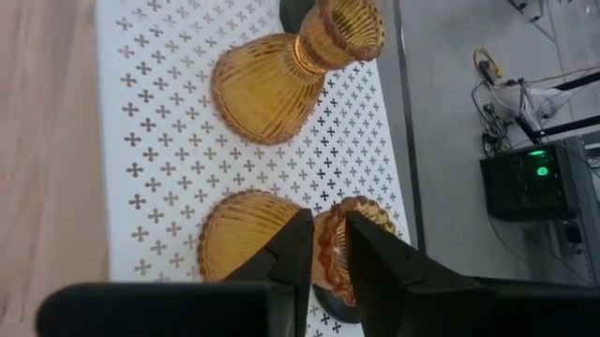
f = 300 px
The point at (x=229, y=209) or the point at (x=60, y=138): which one is nearer the camera?

The point at (x=229, y=209).

Range to the point at (x=547, y=118)? Measure in centimeters.

About 291.2 centimetres.

Please identify which of the point at (x=34, y=37) and the point at (x=562, y=83) is nearest the camera.

The point at (x=34, y=37).

